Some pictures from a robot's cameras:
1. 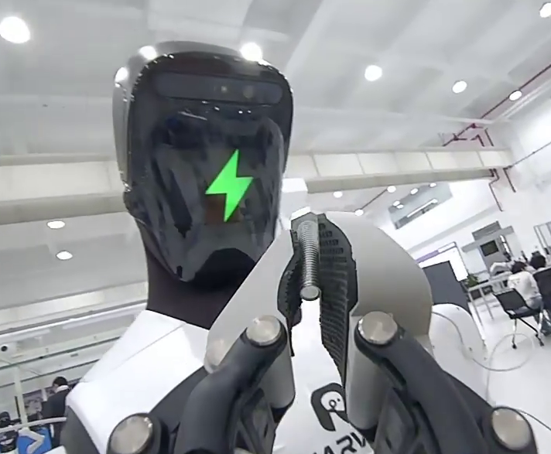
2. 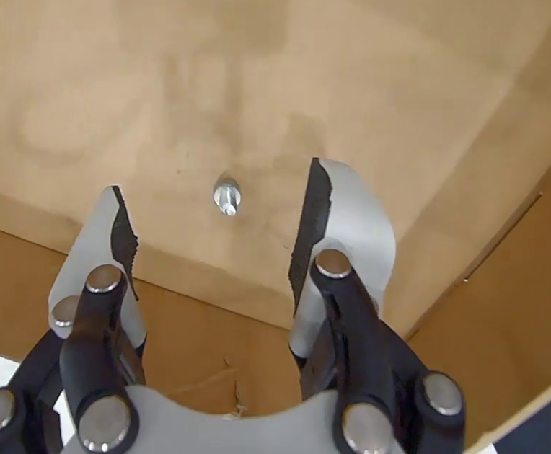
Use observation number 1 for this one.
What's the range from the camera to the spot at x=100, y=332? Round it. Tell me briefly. Close to 576 centimetres.
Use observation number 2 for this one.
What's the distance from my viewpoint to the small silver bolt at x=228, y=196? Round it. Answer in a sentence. It's about 15 centimetres away.
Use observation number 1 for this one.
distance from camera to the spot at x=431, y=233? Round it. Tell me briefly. Looks like 634 centimetres.
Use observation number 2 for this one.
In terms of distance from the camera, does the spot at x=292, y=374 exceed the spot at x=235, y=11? Yes
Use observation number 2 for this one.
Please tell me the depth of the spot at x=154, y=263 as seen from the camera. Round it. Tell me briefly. Close to 19 centimetres.
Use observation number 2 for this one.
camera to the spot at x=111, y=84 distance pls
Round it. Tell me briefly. Roughly 14 centimetres.
